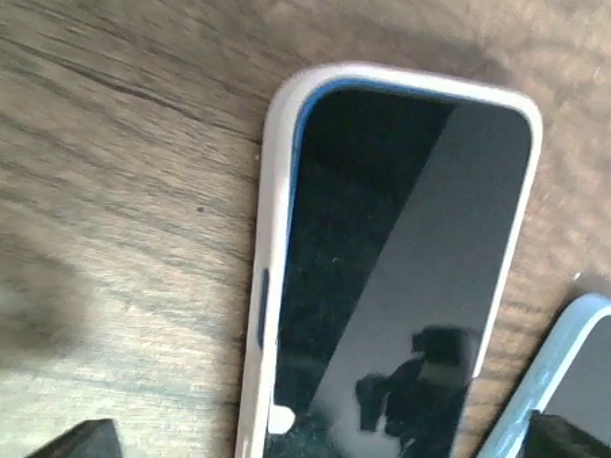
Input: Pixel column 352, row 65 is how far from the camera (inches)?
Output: 4.3 in
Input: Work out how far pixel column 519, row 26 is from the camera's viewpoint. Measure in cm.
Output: 14.2 cm
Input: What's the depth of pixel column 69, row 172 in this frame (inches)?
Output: 3.9 in
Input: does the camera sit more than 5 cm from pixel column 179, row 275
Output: yes
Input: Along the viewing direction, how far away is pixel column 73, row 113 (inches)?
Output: 3.8 in
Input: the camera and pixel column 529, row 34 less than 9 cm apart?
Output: no
